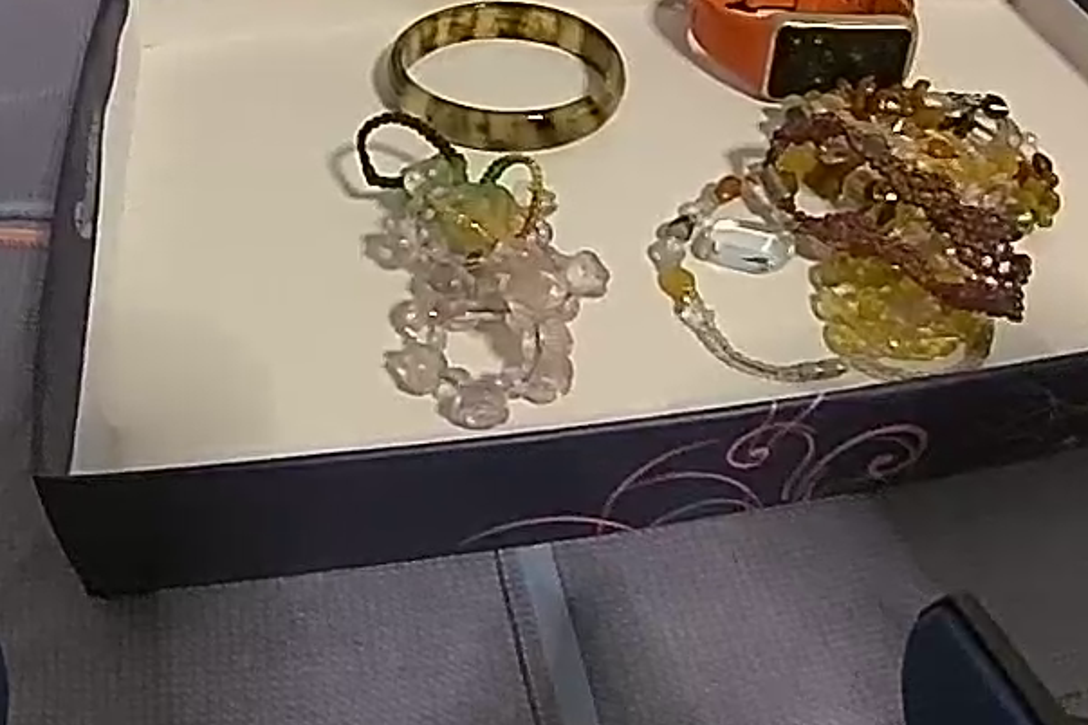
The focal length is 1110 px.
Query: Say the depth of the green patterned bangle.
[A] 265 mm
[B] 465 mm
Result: A
